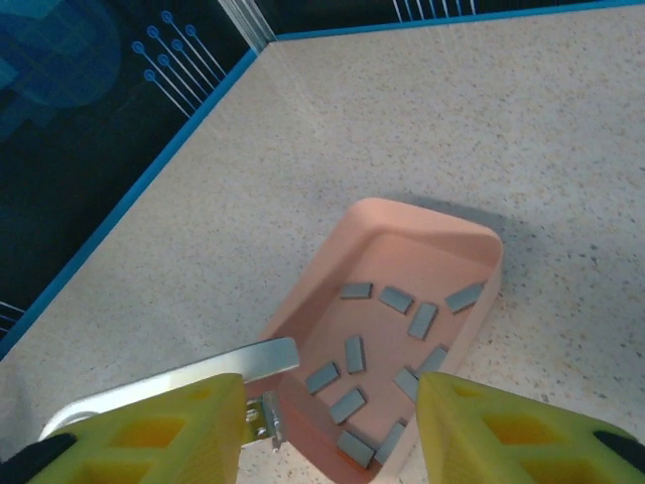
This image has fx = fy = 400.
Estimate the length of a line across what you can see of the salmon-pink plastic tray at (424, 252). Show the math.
Actual size ≈ 18.2 cm
Edges: (302, 453), (437, 213)
Size in pixels = √((437 − 302)² + (453 − 213)²) = 275 px
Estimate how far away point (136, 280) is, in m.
0.505
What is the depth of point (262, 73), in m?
0.662
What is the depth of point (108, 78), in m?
0.623
